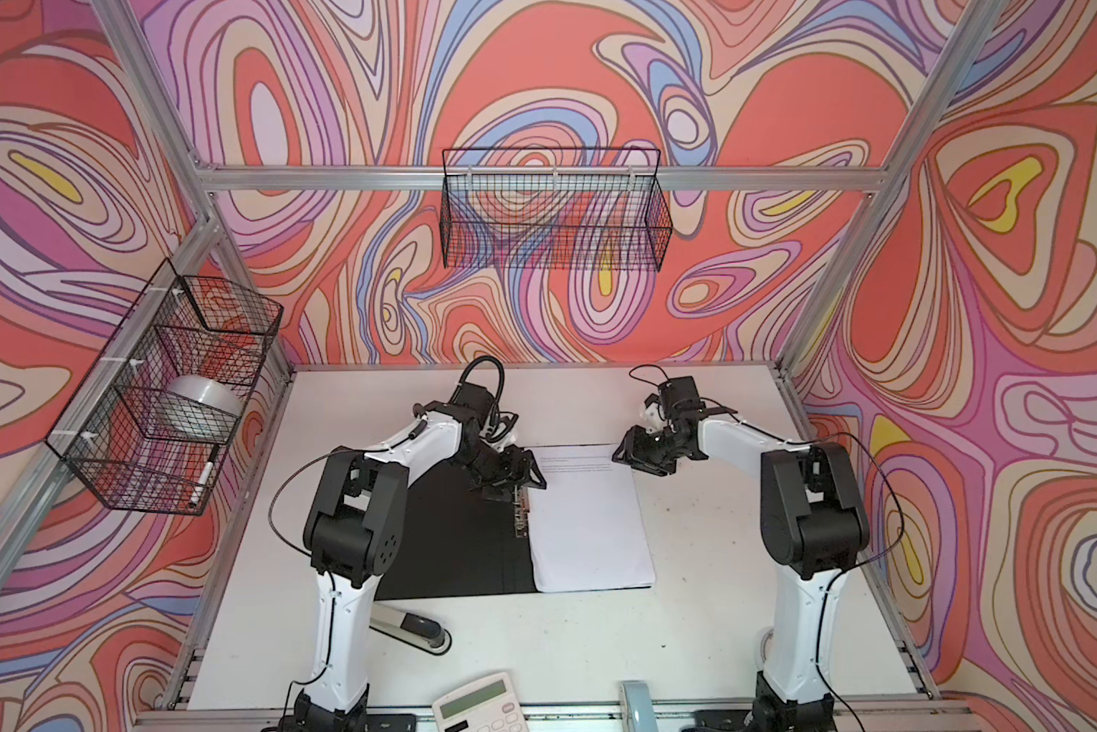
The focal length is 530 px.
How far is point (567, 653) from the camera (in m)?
0.840
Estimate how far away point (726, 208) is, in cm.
100.2
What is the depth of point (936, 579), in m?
0.837
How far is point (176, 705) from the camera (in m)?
0.798
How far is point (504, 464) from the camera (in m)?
0.888
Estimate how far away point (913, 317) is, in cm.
88.1
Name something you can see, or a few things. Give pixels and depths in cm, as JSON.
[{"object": "black grey stapler", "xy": [423, 633], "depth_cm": 79.4}, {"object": "silver tape roll in basket", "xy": [197, 406], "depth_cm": 71.6}]
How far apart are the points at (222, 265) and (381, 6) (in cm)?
54.5
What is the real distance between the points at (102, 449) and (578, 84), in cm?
87.4
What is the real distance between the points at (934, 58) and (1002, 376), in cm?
50.2
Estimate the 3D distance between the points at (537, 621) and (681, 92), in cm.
89.5
